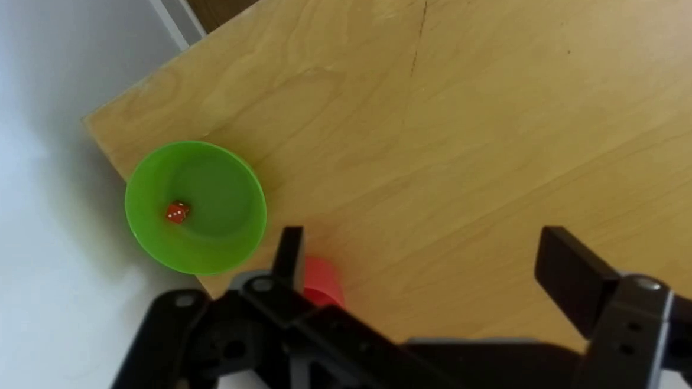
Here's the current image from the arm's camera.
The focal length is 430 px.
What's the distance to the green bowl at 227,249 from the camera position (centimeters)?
roughly 40.1 cm
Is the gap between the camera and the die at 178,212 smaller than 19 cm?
no
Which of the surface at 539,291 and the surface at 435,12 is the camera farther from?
the surface at 539,291
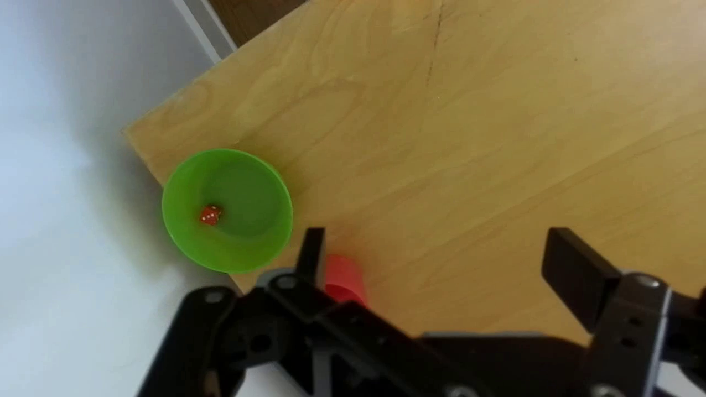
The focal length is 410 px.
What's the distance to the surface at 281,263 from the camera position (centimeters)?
roughly 43.2 cm
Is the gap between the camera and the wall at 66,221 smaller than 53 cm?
yes
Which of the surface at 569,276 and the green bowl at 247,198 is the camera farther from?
the green bowl at 247,198
